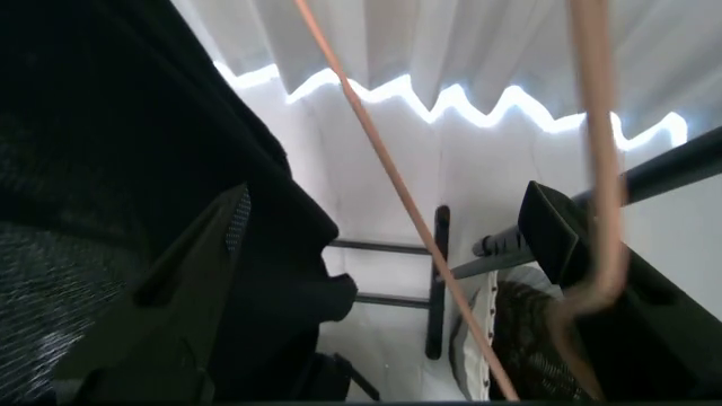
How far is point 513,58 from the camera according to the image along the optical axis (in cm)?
91.0

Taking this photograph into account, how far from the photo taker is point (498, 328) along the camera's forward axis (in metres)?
0.916

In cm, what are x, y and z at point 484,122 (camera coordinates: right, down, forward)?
(38.0, -23.7, 107.2)

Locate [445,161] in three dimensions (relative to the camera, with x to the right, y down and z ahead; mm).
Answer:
(258, -118, 1056)

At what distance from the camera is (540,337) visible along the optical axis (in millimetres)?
889

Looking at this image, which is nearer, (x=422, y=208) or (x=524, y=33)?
(x=524, y=33)

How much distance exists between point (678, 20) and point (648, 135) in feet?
1.365

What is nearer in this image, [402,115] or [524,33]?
[524,33]

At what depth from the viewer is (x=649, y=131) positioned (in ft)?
3.449

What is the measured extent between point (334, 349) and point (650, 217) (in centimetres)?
96.2

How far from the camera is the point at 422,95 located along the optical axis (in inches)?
42.29

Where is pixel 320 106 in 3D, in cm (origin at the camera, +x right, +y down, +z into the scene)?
(-10.7, -29.1, 110.2)

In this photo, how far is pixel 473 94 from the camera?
1.063 metres

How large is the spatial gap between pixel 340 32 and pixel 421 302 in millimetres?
739

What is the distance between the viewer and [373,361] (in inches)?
37.62

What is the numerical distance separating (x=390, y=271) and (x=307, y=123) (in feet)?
1.638

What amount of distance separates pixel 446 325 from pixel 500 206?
36.4 cm

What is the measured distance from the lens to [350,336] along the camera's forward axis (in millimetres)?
971

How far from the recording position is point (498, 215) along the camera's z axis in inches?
40.34

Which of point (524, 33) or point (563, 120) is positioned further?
point (563, 120)

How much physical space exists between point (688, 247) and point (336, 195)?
1003 millimetres
